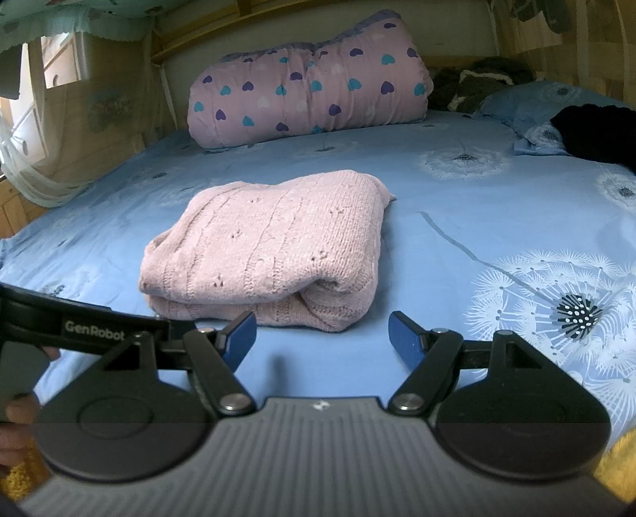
Input: How far apart, point to point, are the blue pillow located at (x=528, y=103) and the blue dandelion-print bed sheet located at (x=456, y=222)?
Output: 68.1 centimeters
Input: Now determine: the blue dandelion-print bed sheet located at (x=456, y=222) or the blue pillow located at (x=528, y=103), which is farther from the camera?
Output: the blue pillow
Input: i need the depth for point (x=375, y=313)
Output: 19.5 centimeters
